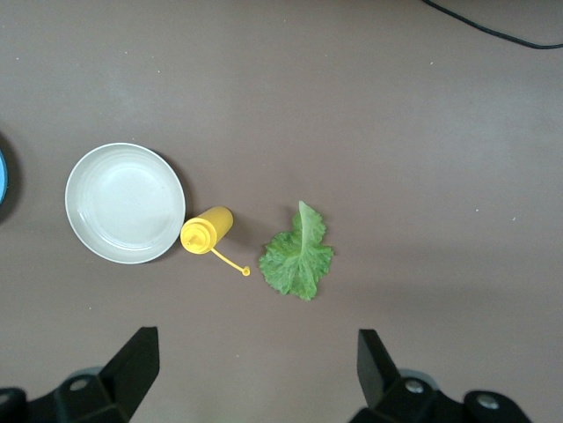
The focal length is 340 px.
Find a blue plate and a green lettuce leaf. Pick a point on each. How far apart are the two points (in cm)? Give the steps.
Blue plate: at (3, 162), depth ≈ 55.2 cm
Green lettuce leaf: at (296, 260), depth ≈ 56.2 cm
Offset in the image plane ≈ 50.6 cm
Depth offset = 56.2 − 55.2 = 1.0 cm
Total distance = √(offset in the image plane² + depth offset²) = √(50.6² + 1.0²) = 50.6 cm
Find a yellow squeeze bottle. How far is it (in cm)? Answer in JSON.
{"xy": [204, 231], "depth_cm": 42.5}
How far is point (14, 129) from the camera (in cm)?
56.3
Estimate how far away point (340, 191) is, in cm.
56.4
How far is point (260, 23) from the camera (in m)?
0.527
